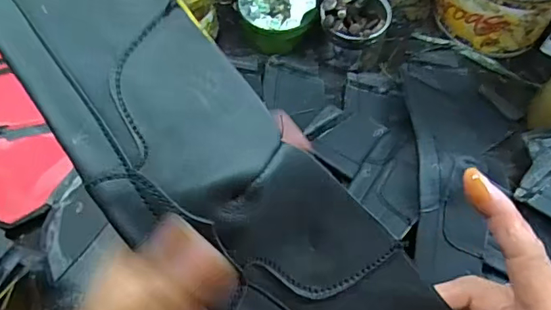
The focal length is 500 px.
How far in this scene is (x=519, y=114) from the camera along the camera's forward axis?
0.61 meters

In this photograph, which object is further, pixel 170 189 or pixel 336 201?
pixel 336 201

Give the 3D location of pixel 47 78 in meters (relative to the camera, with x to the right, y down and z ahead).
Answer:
(-0.105, -0.035, 0.228)

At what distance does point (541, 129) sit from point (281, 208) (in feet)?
1.54

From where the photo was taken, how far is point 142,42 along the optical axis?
0.761ft

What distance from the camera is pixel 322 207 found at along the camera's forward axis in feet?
0.80

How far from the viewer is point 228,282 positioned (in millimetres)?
183

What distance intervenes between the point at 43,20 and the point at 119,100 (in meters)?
0.06

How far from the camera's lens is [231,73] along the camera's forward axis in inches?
9.05

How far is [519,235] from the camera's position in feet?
0.80

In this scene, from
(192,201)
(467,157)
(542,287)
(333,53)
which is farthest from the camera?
(333,53)

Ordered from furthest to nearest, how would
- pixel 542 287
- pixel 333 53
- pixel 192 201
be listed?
pixel 333 53 > pixel 542 287 > pixel 192 201

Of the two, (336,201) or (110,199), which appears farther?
(336,201)

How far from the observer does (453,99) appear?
23.93 inches

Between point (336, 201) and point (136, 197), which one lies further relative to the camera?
point (336, 201)

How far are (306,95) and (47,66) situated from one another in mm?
451

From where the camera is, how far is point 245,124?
221 millimetres

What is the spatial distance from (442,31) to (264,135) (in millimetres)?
553

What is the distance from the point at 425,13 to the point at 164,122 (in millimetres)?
583

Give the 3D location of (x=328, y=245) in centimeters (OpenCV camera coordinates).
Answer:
(2.6, 4.4, 25.0)

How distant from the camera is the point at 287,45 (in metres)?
0.67

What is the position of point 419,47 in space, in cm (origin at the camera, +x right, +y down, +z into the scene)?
(19.3, -14.5, 67.6)
